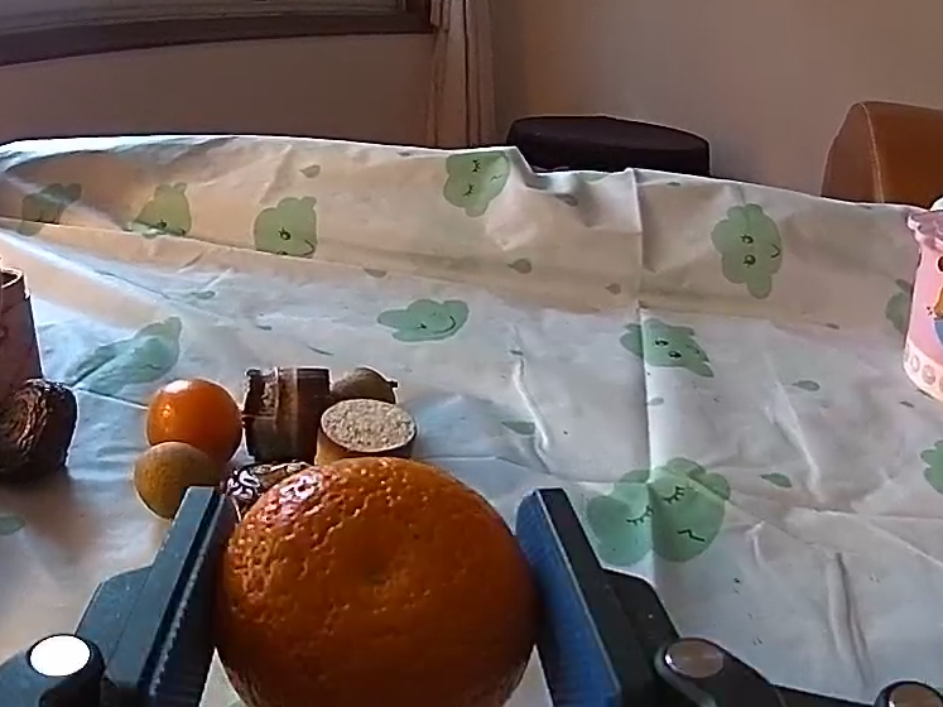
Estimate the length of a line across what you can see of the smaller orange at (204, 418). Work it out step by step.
Actual span ≈ 3.4 cm
Edges: (149, 404), (241, 428)
Apparent span = √((241 − 149)² + (428 − 404)²) = 95 px
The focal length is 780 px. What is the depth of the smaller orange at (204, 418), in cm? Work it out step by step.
Distance from the camera = focal length × actual span ÷ apparent span = 780 × 3.4 ÷ 95 = 27.9 cm
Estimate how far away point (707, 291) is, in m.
0.414
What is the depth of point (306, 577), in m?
0.094
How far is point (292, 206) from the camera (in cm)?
49.7
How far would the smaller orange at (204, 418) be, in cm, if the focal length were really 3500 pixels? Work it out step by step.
Distance from the camera = focal length × actual span ÷ apparent span = 3500 × 3.4 ÷ 95 = 125.3 cm
